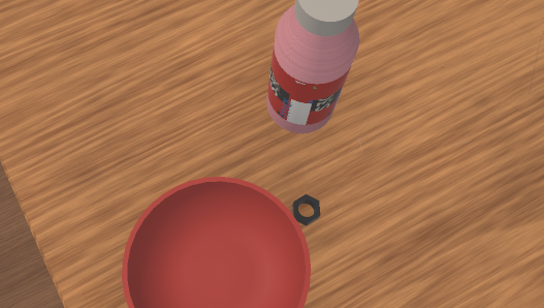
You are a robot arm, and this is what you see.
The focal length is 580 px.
measured depth of the bowl seen at (216, 271) (mm):
349
nearest to cam (the nut seen at (310, 202)|the bottle seen at (313, 52)):
bottle
nearest to cam (the spot at pixel (405, 8)|the spot at pixel (181, 245)):
spot at pixel (181, 245)
the bowl seen at (216, 271) distance from the bottle seen at (313, 52) (mm):
143
farther one between the spot at pixel (401, 35) and the spot at pixel (237, 276):
spot at pixel (401, 35)
the spot at pixel (405, 8) ↔ the nut seen at (310, 202) distance (mm):
165
est. distance the spot at pixel (334, 33) to the spot at pixel (237, 276) (mm):
154
